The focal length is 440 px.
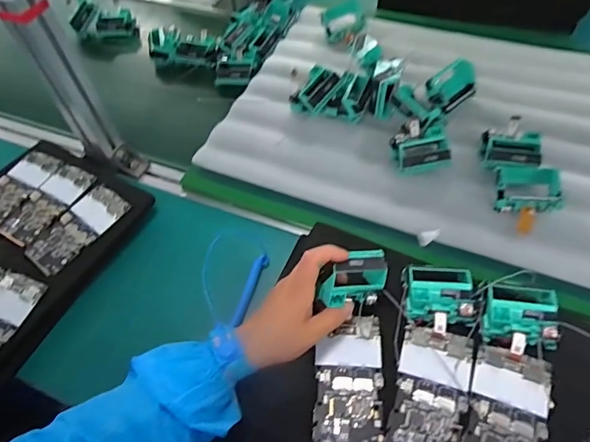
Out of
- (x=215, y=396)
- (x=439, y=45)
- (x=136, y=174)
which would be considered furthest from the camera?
(x=439, y=45)

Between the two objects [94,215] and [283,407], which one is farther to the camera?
[94,215]

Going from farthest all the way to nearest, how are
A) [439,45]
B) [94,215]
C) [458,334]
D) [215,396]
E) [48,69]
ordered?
[439,45], [94,215], [48,69], [458,334], [215,396]

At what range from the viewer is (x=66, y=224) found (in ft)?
1.89

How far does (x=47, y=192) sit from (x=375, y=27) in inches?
22.96

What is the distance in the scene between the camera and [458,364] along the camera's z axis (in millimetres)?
456

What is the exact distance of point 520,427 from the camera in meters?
0.42

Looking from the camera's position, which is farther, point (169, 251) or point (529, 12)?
point (529, 12)

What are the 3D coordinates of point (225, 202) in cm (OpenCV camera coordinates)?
(-10.2, -2.7, 64.6)

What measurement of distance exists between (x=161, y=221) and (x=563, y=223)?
0.50 metres

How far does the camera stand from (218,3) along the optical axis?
92.1 cm

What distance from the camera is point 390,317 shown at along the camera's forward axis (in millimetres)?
487

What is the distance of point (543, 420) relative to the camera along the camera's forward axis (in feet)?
1.40

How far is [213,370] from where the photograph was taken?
1.348 feet

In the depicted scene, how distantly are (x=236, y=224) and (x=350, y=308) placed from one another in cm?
24.4

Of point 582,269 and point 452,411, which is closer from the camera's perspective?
point 452,411

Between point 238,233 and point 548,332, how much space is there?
0.39 metres

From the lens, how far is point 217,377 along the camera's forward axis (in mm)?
409

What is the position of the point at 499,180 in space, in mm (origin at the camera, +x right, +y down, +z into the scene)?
(254, -51, 565)

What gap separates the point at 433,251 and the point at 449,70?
0.28 m

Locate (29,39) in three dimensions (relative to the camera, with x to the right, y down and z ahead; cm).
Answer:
(-30.4, -20.8, 49.7)

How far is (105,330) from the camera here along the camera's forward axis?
0.57 meters

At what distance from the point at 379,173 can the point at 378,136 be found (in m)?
0.07
